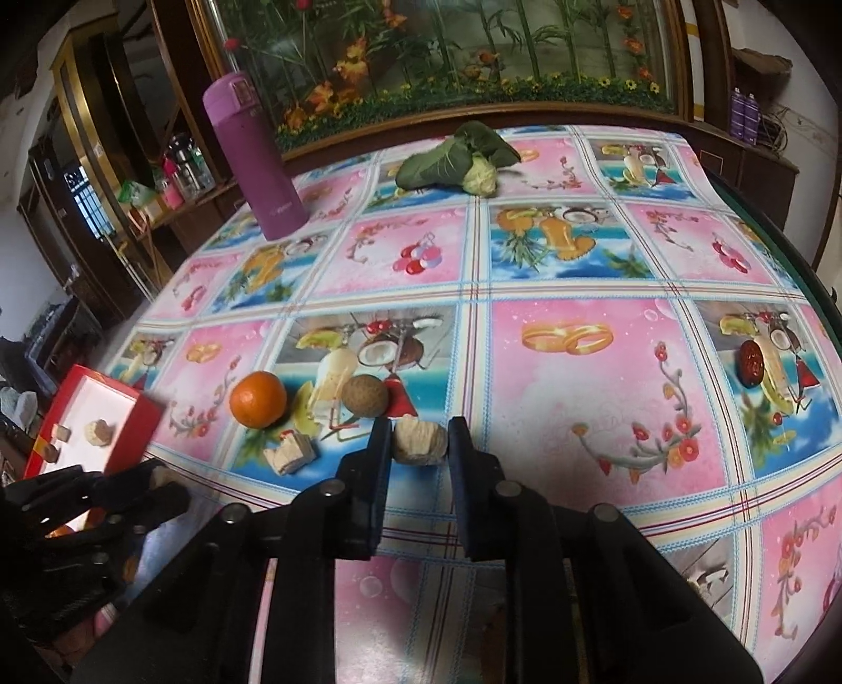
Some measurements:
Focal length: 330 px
- Suppose someone at the camera is told the purple flask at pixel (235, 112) is rightward of the small round brown fruit at pixel (363, 393). Were they told the truth?
- no
- Suppose the picture is rotated 270 degrees counterclockwise. Is the purple flask then in the top or bottom half?
- top
- Cropping slivers off the image's upper edge, which object is lost sooner, the purple flask or the small round brown fruit at pixel (363, 393)?
- the purple flask
